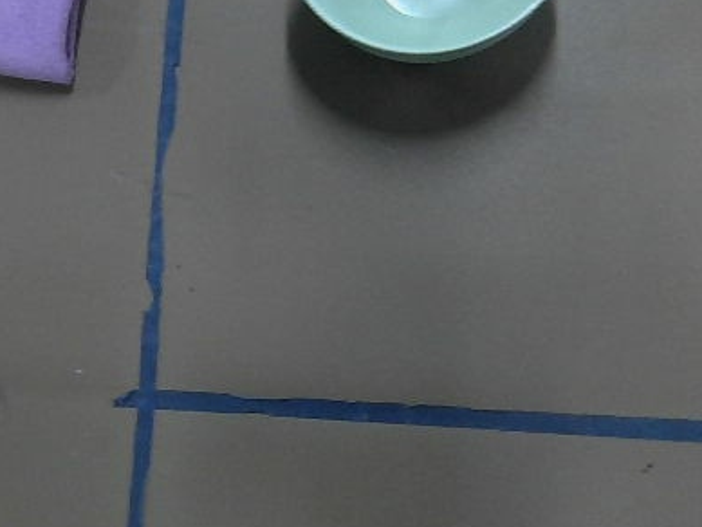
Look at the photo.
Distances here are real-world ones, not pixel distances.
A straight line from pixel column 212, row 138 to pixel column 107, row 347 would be twelve centimetres long.
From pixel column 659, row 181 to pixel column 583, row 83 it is six centimetres.
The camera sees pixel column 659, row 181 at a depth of forty-one centimetres.
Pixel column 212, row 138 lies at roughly forty-four centimetres from the camera.
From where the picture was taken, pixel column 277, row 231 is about forty-three centimetres away.
